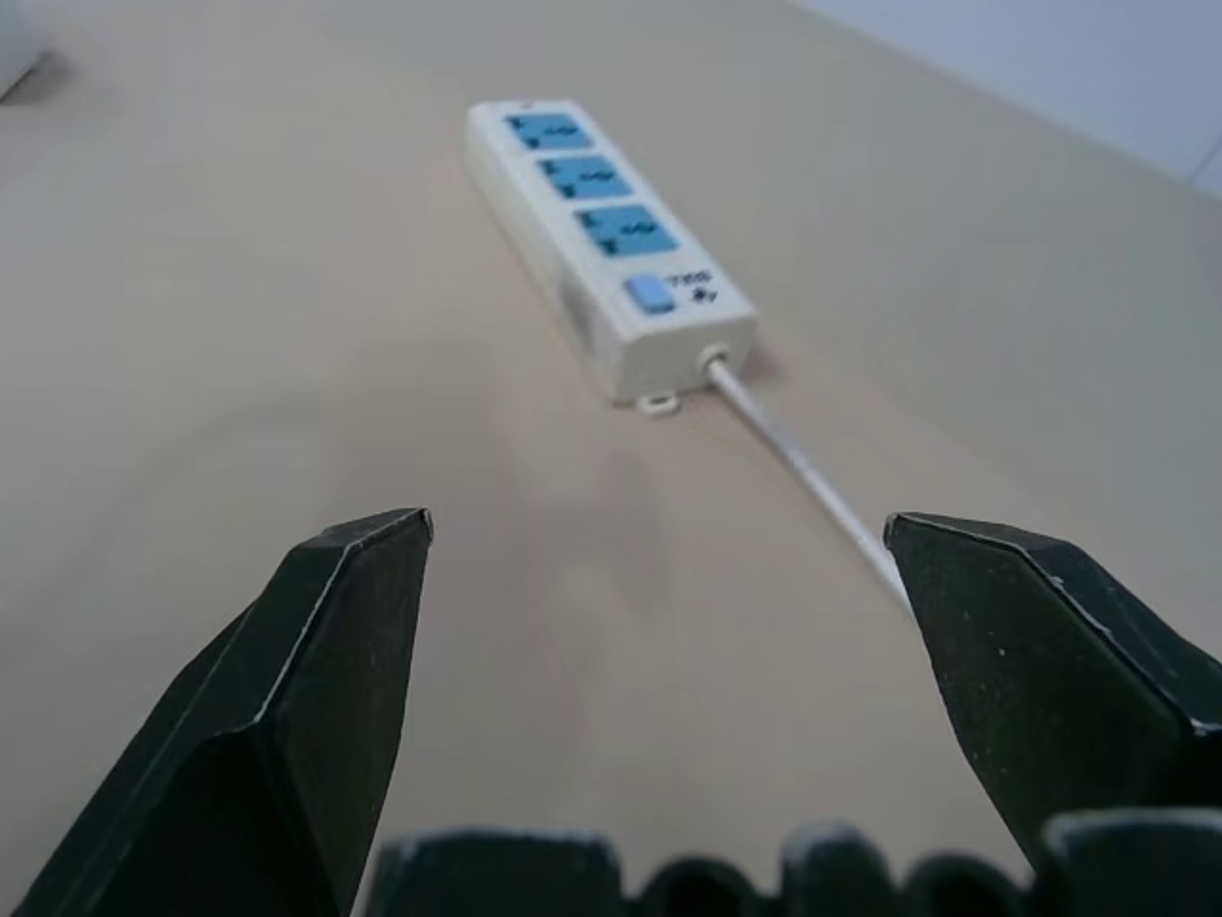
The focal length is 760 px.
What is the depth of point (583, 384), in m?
0.266
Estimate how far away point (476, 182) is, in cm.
33.4
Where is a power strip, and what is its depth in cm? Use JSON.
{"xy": [638, 291], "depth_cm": 25.7}
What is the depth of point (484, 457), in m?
0.237
